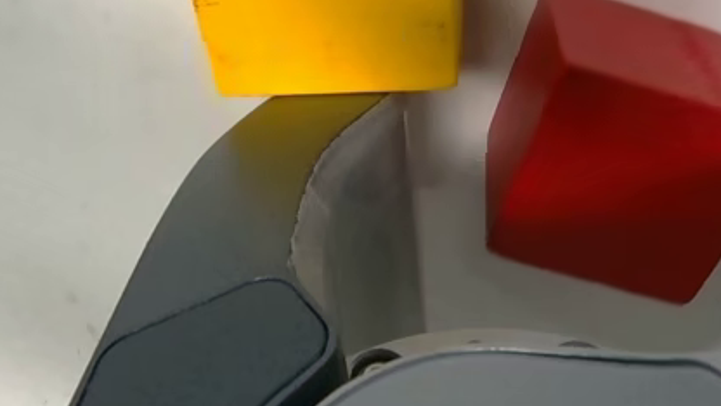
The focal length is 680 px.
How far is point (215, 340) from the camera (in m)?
0.071
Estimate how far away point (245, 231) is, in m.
0.085
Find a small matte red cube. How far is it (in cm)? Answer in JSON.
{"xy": [638, 141], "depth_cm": 10.9}
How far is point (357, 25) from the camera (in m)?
0.105
